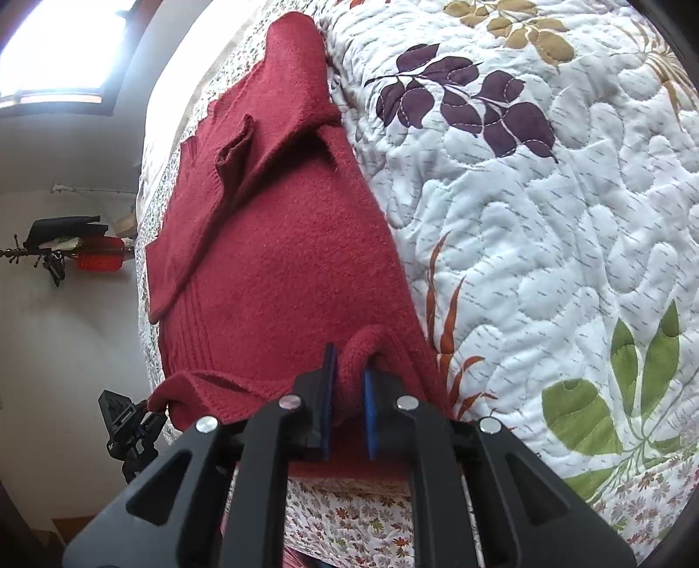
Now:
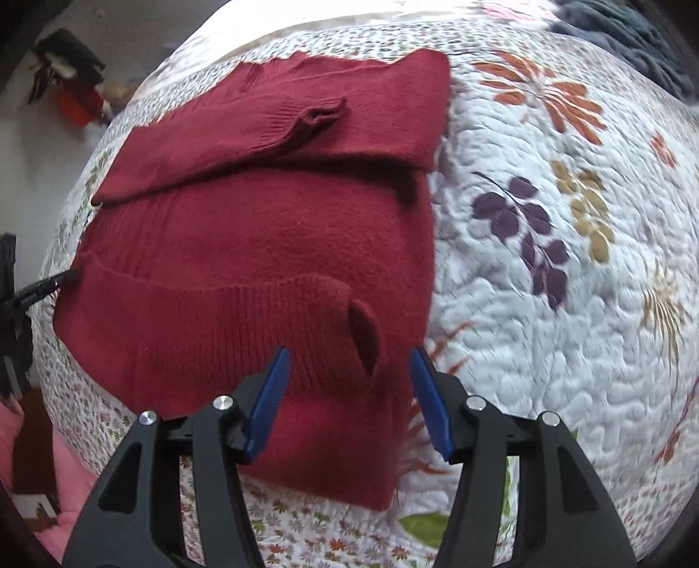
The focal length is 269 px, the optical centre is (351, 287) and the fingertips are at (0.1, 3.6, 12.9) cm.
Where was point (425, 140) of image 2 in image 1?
[308, 96]
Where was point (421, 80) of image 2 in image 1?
[282, 51]
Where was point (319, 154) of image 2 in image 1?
[250, 179]
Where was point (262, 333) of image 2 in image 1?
[283, 353]
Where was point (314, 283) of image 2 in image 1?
[296, 289]
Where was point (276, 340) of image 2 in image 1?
[293, 353]
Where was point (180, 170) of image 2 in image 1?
[185, 260]
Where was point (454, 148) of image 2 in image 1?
[346, 77]
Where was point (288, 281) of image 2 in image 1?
[282, 298]
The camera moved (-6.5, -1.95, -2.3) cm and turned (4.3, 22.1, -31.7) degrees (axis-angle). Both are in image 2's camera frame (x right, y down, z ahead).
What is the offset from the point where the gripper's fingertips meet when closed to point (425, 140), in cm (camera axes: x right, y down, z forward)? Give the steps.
In image 1: (308, 96)
Lens distortion: noticeable, but triangulation still works here
Without the rotation = (308, 96) rotated by (-4.3, -22.1, 31.7) degrees = (311, 92)
Disparity in x = 311 - 425 = -114 px
Pixels from centre = 311 - 351 = -40 px
Depth = (focal length · move right - pixels from centre · move ahead) / disparity = (269 · (-6.5) - (-40) · (-2.3)) / (-114) = (-1748.5 - 92) / (-114) = -1840.5 / (-114) = 16.1 cm
Right of the camera ≈ 5.2 cm
Down from the camera ≈ -10.2 cm
Offset = (right, down, depth) - fingertips = (5.2, -10.2, 16.1) - (0.1, 3.6, 12.9) = (5.1, -13.8, 3.2) cm
Is that point where the fingertips would close? no
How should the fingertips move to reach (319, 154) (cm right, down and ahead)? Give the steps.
In image 1: (250, 179)
Lens distortion: noticeable, but triangulation still works here
Without the rotation = (250, 179) rotated by (-4.3, -22.1, 31.7) degrees = (205, 110)
Disparity in x = 205 - 319 = -114 px
Pixels from centre = 205 - 351 = -146 px
Depth = (focal length · move right - pixels from centre · move ahead) / disparity = (269 · (-6.5) - (-146) · (-2.3)) / (-114) = (-1748.5 - 335.8) / (-114) = -2084.3 / (-114) = 18.3 cm
Right of the camera ≈ -2.4 cm
Down from the camera ≈ -9.9 cm
Offset = (right, down, depth) - fingertips = (-2.4, -9.9, 18.3) - (0.1, 3.6, 12.9) = (-2.5, -13.5, 5.4) cm
Is that point where the fingertips would close? no
